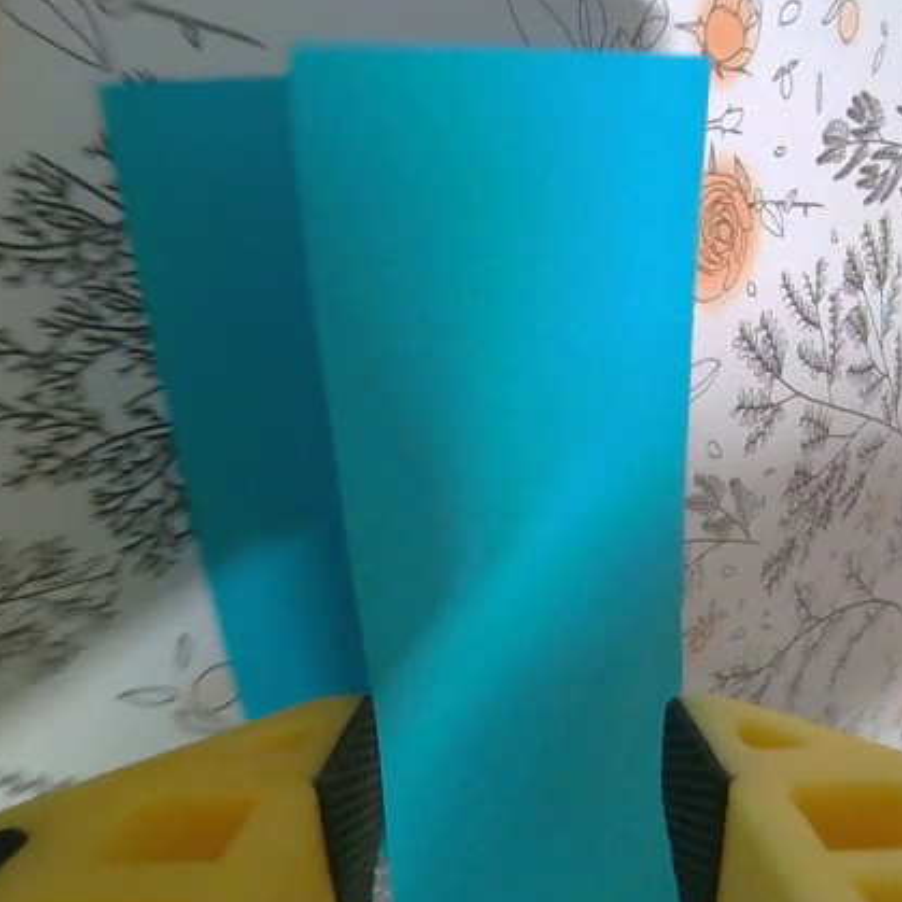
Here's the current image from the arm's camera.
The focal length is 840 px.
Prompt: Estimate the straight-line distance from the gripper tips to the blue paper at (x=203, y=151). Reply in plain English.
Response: About 74 millimetres.

